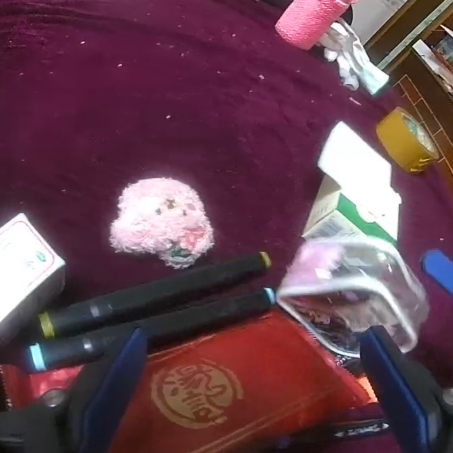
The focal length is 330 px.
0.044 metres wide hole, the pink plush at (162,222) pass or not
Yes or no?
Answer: no
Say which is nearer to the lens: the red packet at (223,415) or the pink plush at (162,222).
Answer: the red packet
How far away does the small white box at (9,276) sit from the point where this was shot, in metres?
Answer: 0.108 metres
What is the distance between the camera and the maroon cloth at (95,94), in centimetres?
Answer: 22.3 centimetres
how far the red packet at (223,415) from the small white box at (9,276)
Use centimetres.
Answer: 10.6 centimetres
